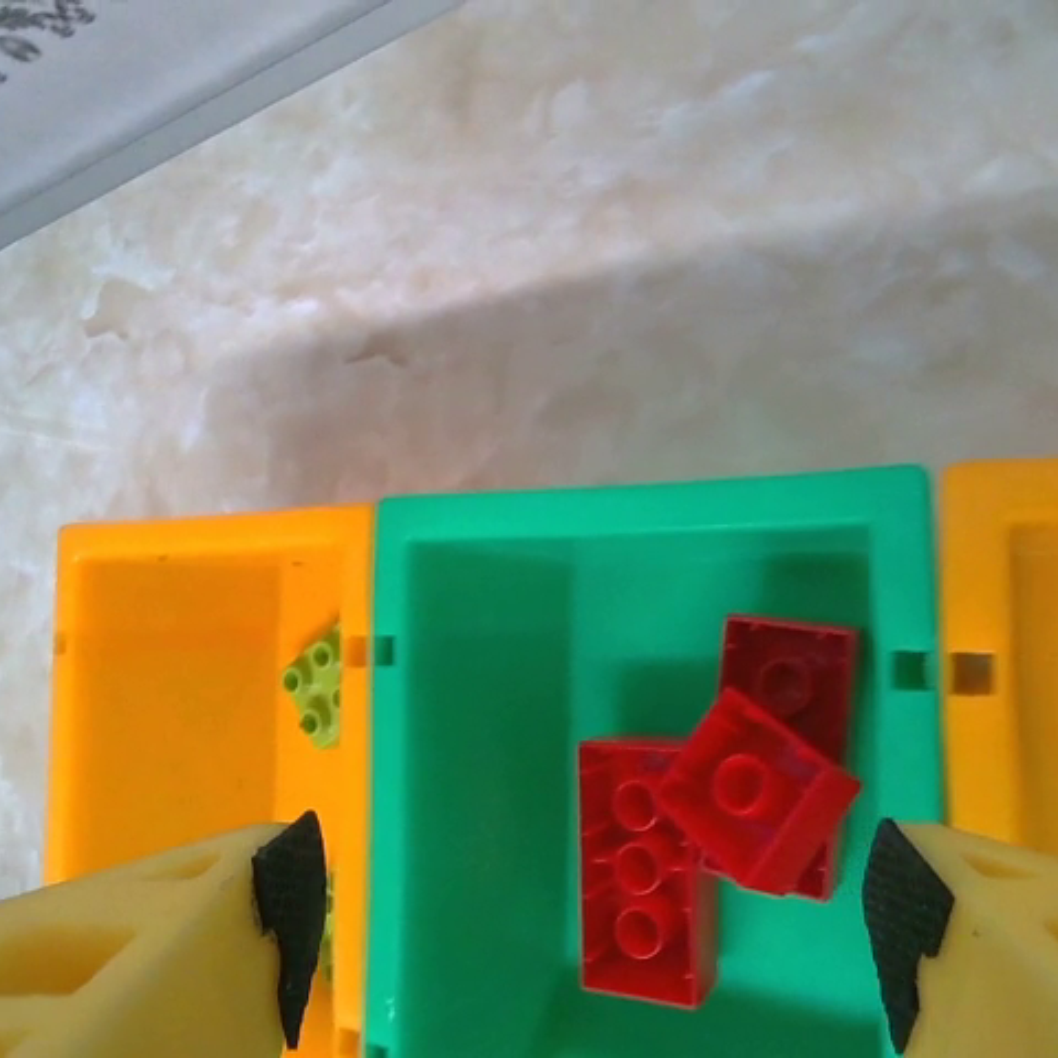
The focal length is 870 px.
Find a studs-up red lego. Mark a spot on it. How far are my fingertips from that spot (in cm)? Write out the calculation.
Where the fingertips would meet: at (592, 866), depth ≈ 9.3 cm
Studs-up red lego: at (646, 891), depth ≈ 22.1 cm
Ahead = object depth - fingertip depth = 22.1 - 9.3 = 12.8 cm
Right of the fingertips ≈ 1.5 cm
Down from the fingertips ≈ 5.5 cm
Distance = √(ahead² + right² + down²) = √(12.8² + 1.5² + 5.5²) = 14.0 cm
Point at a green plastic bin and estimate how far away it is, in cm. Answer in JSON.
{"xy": [549, 622], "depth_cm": 24.9}
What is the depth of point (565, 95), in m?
0.277
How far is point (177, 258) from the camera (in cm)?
35.8
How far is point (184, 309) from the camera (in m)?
0.355
